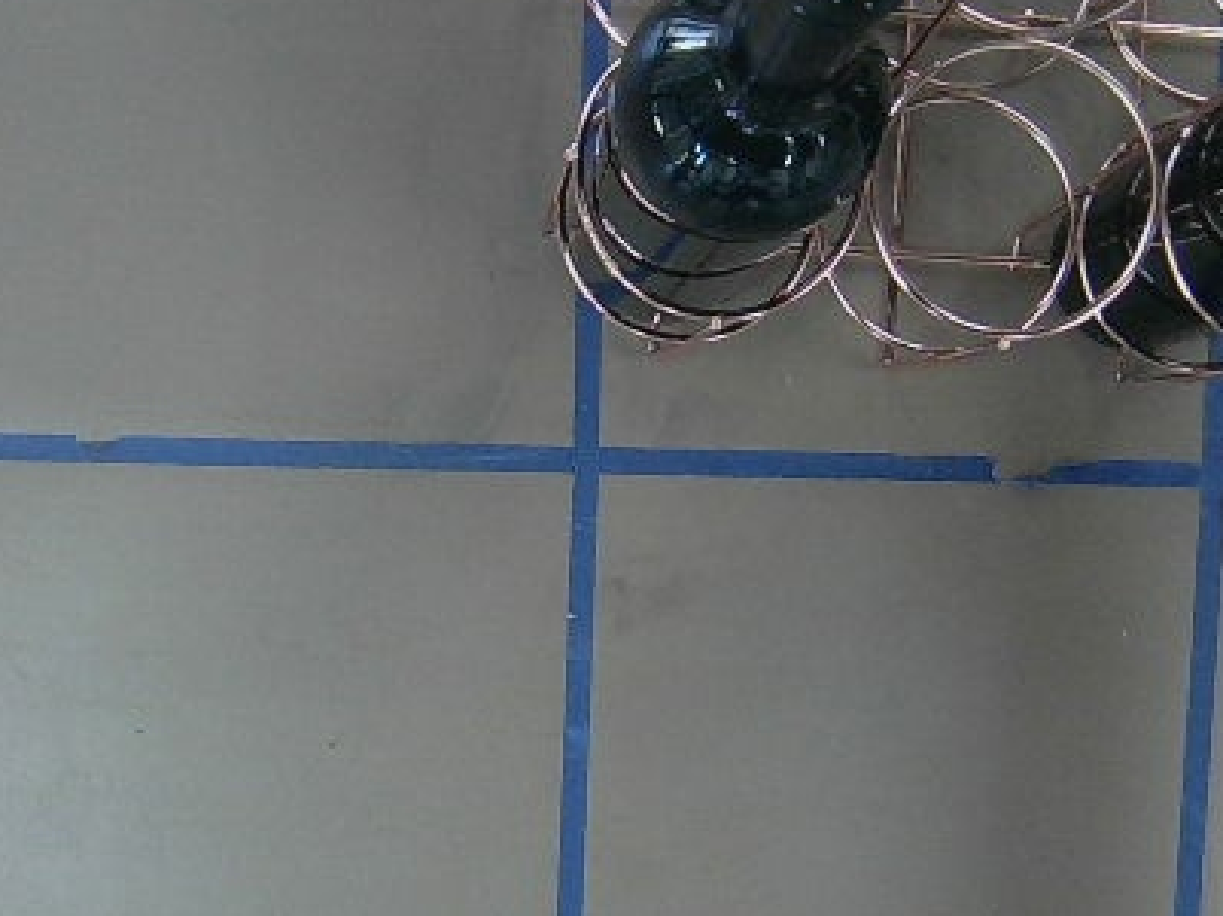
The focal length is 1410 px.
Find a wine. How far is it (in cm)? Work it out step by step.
Pixel: (752, 83)
Endpoints: (629, 37), (880, 130)
Apparent span = √((880 - 629)² + (130 - 37)²) = 268 px
Actual span ≈ 6.9 cm
Depth = focal length · actual span / apparent span = 1410 · 6.9 / 268 = 36.3 cm
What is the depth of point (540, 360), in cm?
52.7
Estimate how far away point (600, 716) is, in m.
0.537
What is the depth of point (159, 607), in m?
0.530
